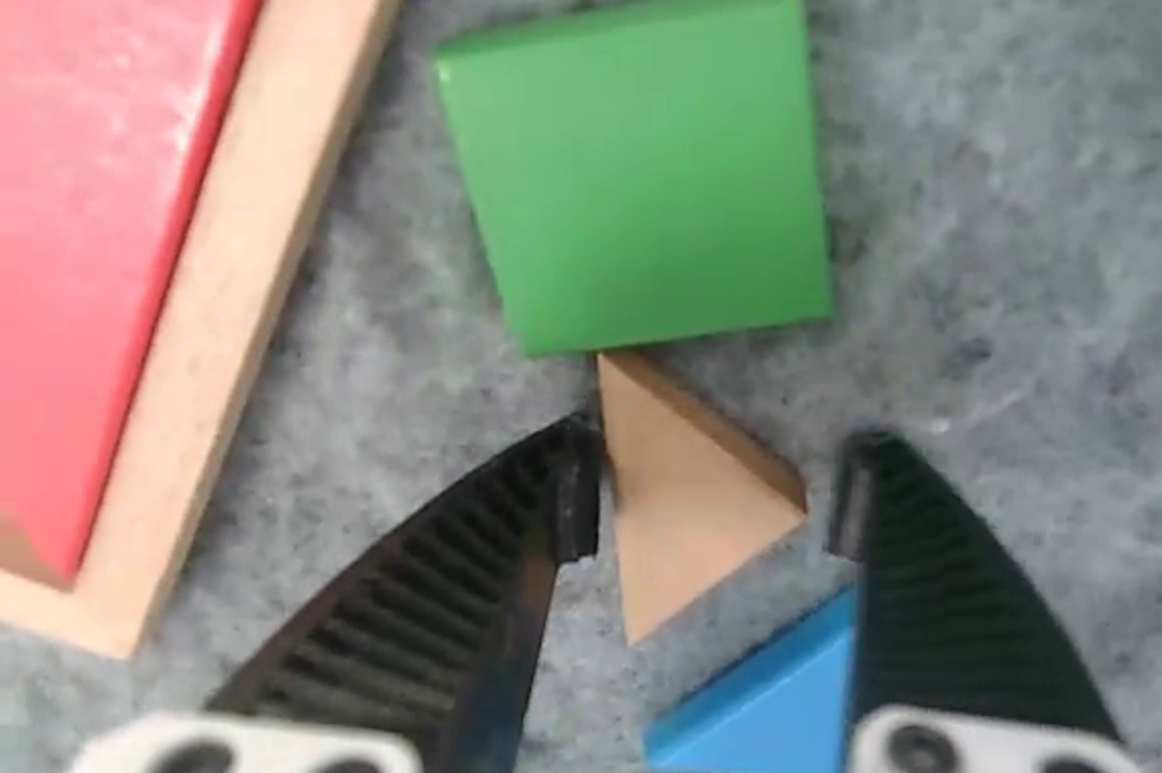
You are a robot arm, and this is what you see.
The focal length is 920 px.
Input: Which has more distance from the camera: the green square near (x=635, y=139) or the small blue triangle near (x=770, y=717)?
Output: the small blue triangle
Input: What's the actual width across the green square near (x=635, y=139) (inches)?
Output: 1.4 inches
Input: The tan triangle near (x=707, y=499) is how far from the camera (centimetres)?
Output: 11.7 centimetres
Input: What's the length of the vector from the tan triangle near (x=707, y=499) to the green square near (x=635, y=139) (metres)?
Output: 0.048 metres
